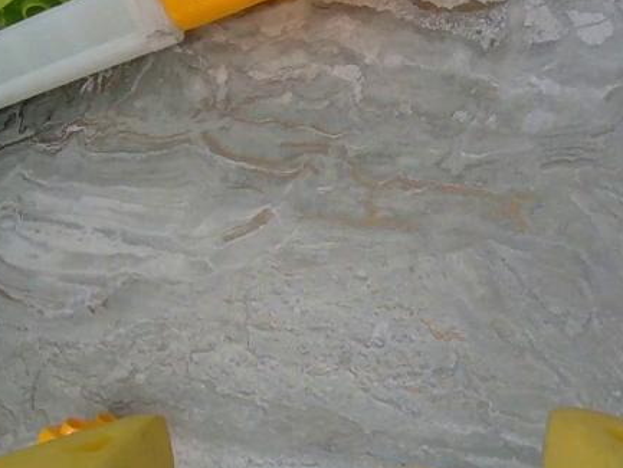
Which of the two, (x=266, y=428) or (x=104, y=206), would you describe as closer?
(x=266, y=428)

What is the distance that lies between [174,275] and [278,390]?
0.068 m

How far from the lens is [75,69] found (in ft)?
0.802

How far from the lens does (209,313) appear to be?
0.766 ft

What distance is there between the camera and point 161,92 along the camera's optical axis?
265mm

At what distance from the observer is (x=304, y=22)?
0.786 ft

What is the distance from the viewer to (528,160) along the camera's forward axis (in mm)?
191

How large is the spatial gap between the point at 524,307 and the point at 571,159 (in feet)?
0.174

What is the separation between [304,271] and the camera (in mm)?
219

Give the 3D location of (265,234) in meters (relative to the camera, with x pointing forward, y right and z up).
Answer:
(0.229, -0.018, 0.000)

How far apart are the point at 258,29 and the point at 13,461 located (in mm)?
210

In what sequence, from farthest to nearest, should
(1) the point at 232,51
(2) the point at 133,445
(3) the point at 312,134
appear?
(1) the point at 232,51
(3) the point at 312,134
(2) the point at 133,445

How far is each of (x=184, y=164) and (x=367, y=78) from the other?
89mm

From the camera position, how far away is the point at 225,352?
227 mm

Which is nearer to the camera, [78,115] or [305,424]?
[305,424]

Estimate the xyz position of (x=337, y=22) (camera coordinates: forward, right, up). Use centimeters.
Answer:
(23.3, 1.1, 8.8)

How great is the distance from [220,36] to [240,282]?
0.113 meters

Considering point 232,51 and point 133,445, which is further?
point 232,51

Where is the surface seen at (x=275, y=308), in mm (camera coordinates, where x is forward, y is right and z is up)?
(221, -14, -29)

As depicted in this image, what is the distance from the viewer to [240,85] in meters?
0.247

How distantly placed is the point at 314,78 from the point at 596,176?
11.6 cm

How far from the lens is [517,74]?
198mm

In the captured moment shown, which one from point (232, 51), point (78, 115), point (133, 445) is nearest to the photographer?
point (133, 445)
